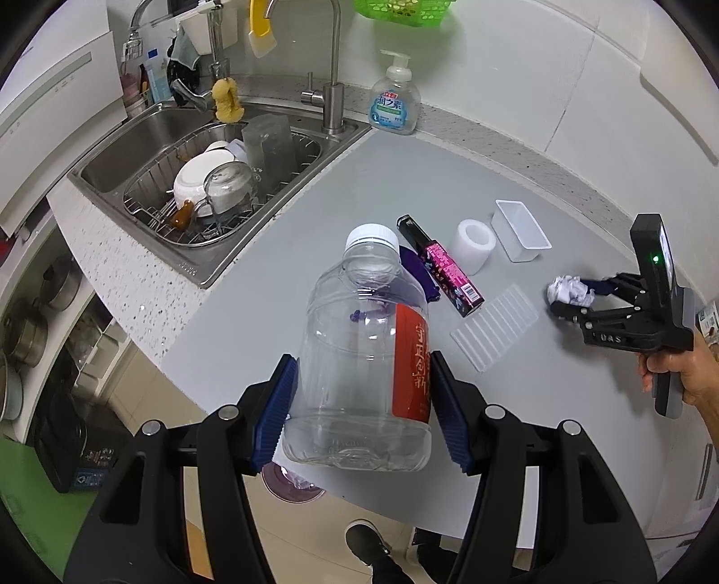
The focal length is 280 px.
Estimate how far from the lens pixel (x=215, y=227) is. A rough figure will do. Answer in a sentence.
Pixel (x=215, y=227) sits about 375 mm away.
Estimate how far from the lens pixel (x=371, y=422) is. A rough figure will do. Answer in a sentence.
Pixel (x=371, y=422) sits about 86 mm away.
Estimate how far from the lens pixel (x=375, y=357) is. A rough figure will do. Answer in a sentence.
Pixel (x=375, y=357) sits about 96 mm away.
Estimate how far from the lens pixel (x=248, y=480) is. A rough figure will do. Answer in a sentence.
Pixel (x=248, y=480) sits about 780 mm away.
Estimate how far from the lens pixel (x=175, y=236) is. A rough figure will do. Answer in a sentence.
Pixel (x=175, y=236) sits about 294 mm away.
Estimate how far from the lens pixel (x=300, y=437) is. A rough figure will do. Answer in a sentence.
Pixel (x=300, y=437) sits about 88 mm away.
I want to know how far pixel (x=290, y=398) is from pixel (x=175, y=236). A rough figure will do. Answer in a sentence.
I get 306 mm.
